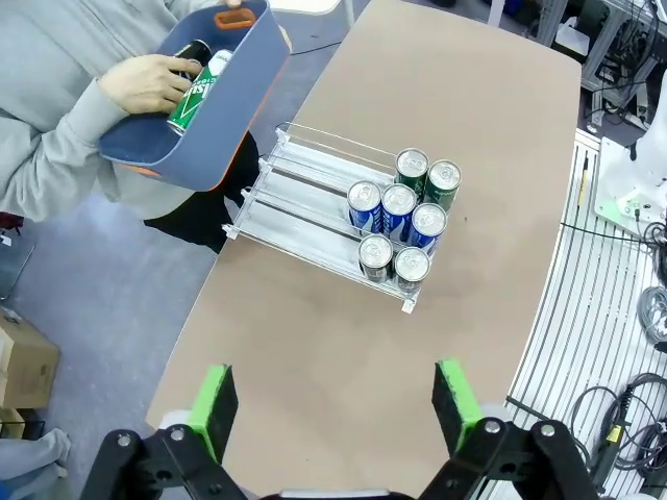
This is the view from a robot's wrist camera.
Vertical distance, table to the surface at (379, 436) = 0.00 metres
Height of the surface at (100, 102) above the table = 0.36 metres
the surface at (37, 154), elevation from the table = 0.36 metres
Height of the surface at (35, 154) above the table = 0.35 metres
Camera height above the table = 0.65 metres
